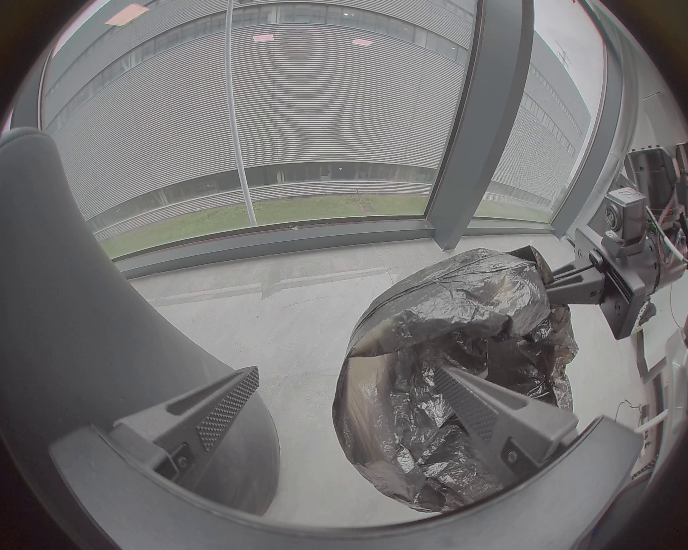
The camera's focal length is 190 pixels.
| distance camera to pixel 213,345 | 0.350 m |
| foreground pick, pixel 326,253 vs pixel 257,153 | pixel 257,153 |
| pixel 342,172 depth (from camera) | 0.503 m |
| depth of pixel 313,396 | 0.311 m |
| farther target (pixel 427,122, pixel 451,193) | pixel 451,193 |
